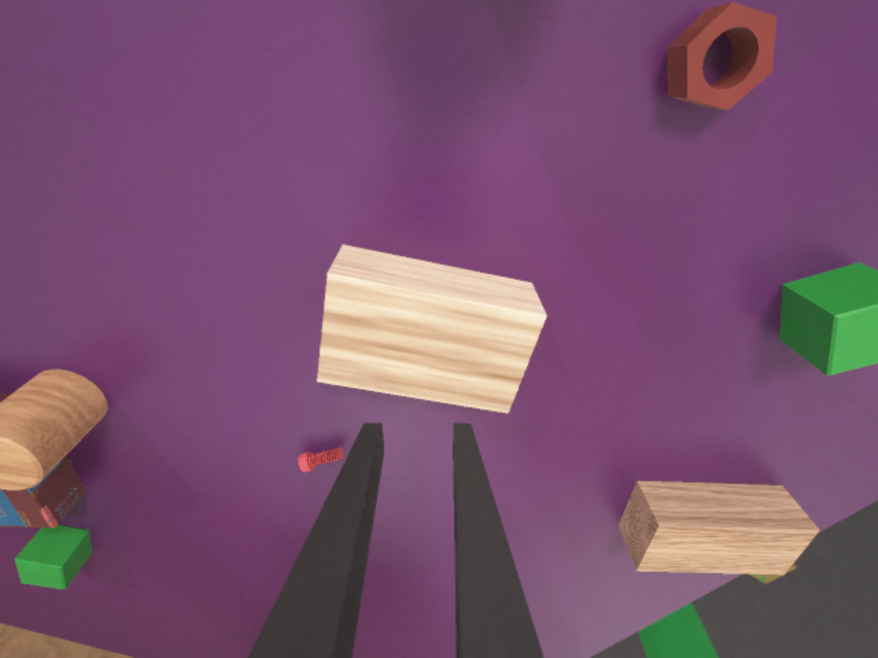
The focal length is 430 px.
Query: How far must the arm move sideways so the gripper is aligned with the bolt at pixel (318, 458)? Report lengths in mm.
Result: left by 74 millimeters
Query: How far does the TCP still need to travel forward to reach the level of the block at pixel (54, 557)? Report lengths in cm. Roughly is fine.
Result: 7 centimeters
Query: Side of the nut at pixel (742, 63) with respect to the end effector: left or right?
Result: right
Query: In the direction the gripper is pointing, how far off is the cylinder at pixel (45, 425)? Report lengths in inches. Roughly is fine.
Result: 2 inches
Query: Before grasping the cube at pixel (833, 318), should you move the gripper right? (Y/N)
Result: Y
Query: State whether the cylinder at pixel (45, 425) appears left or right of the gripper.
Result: left
